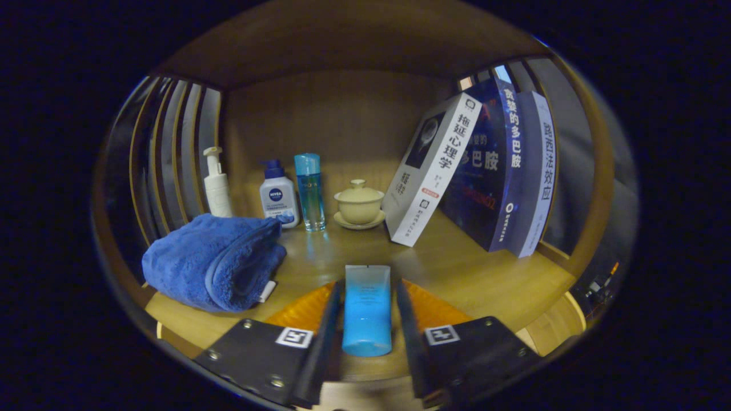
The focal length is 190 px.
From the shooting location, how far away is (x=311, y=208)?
292 millimetres

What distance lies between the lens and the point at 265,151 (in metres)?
0.316

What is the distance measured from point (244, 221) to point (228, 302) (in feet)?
0.398

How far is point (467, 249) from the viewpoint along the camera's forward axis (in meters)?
0.225

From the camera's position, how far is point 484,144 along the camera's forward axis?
198mm

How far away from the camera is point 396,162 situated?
0.364m

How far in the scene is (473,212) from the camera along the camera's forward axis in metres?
0.252

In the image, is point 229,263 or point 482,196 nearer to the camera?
point 229,263

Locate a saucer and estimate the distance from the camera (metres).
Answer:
(367,226), 0.288 metres

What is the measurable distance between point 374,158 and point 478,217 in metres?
0.230

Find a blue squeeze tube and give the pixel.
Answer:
(366, 311)

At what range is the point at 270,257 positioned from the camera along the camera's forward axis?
0.615ft

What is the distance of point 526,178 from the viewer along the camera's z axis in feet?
0.530

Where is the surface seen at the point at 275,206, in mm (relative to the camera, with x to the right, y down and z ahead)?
(-161, -13, 294)

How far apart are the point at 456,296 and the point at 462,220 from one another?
173 mm

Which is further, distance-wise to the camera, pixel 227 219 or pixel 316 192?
pixel 316 192

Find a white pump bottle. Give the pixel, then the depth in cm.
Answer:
(216, 185), 23.0 cm

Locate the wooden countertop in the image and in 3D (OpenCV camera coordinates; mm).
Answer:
[474, 279], at (112, 82, 165)

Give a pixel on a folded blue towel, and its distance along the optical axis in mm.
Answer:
[214,260], 107 mm

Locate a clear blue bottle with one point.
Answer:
(310, 191)

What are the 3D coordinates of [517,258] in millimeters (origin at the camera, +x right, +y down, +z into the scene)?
(195, 70, 183)

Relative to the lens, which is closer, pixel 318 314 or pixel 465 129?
pixel 318 314

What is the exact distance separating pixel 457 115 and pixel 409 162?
0.126 meters
